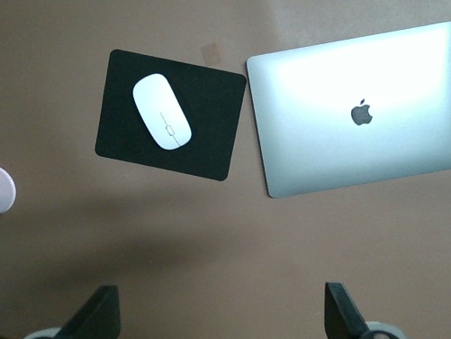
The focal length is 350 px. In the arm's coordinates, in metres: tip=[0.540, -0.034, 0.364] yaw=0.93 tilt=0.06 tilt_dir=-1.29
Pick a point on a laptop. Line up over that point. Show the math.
Laptop: pixel (360, 112)
Spot straight below the gripper: (248, 167)
Offset right in the picture ≈ 0.165 m
Offset up in the picture ≈ 0.080 m
Picture right, in the arm's axes = (cos(yaw), sin(yaw)) = (cos(0.93), sin(0.93)) = (0.598, 0.802)
Picture up, in the arm's axes = (-sin(yaw), cos(yaw)) = (-0.802, 0.598)
Move = offset right × picture right + offset up × picture up = 0.165 × (0.598, 0.802) + 0.080 × (-0.802, 0.598) = (0.035, 0.180) m
Target = tip + move = (0.540, -0.034) + (0.035, 0.180) = (0.575, 0.146) m
Distance to move = √(0.035² + 0.180²) = 0.183 m
Lined up already (within 0.02 m)? 0.183 ≥ 0.02, so no
